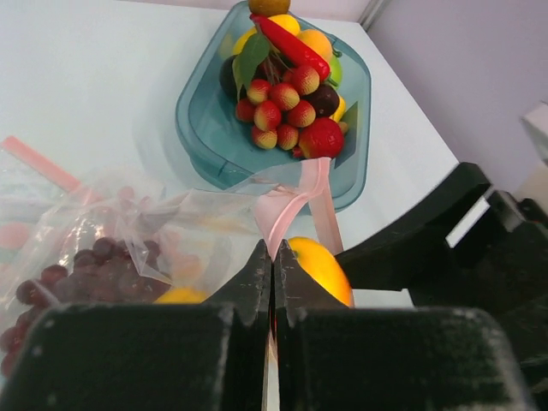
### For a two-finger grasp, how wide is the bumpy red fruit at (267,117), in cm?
3.6 centimeters

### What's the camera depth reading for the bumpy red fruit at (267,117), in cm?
44.0 centimeters

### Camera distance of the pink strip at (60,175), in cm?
35.3 centimeters

